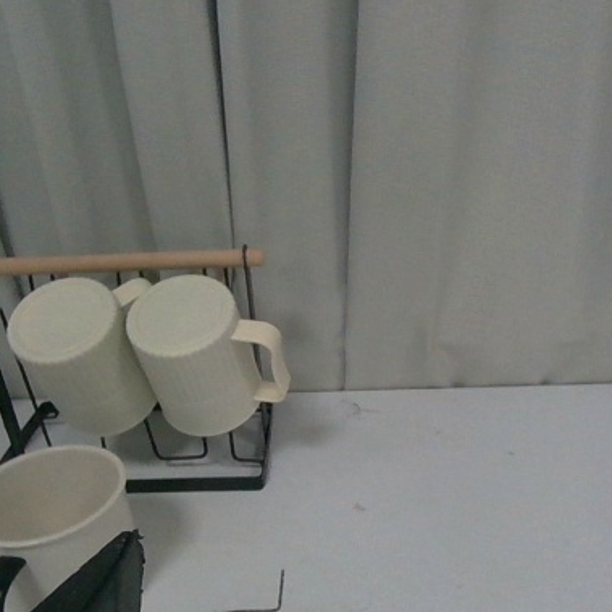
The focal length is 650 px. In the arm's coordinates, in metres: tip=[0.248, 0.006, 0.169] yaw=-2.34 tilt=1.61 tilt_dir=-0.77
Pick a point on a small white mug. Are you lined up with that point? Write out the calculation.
Small white mug: at (65, 330)
Where the gripper would land if lowered vertically: below the image
Gap right in the image: about -0.187 m
Gap up in the image: about 0.316 m
Image right, in the arm's axes = (cos(yaw), sin(yaw)) = (cos(-2.34), sin(-2.34)) = (-0.696, -0.718)
Image up, in the arm's axes = (-sin(yaw), cos(yaw)) = (0.718, -0.696)
Move = gap right * image right + gap up * image up = -0.187 * (-0.696, -0.718) + 0.316 * (0.718, -0.696) = (0.357, -0.086) m
New position = tip + move = (0.248, 0.006) + (0.357, -0.086) = (0.605, -0.080) m
Distance to move = sqrt(0.357^2 + (-0.086)^2) = 0.367 m
Lined up (within 0.02 m)? 0.367 >= 0.02, so no
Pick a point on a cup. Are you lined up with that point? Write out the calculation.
Cup: at (191, 338)
Where the gripper would land if lowered vertically: below the image
Gap right in the image: about -0.102 m
Gap up in the image: about 0.311 m
Image right, in the arm's axes = (cos(yaw), sin(yaw)) = (cos(-2.34), sin(-2.34)) = (-0.696, -0.718)
Image up, in the arm's axes = (-sin(yaw), cos(yaw)) = (0.718, -0.696)
Move = gap right * image right + gap up * image up = -0.102 * (-0.696, -0.718) + 0.311 * (0.718, -0.696) = (0.294, -0.143) m
New position = tip + move = (0.248, 0.006) + (0.294, -0.143) = (0.542, -0.137) m
Distance to move = sqrt(0.294^2 + (-0.143)^2) = 0.327 m
Lined up (within 0.02 m)? 0.327 >= 0.02, so no
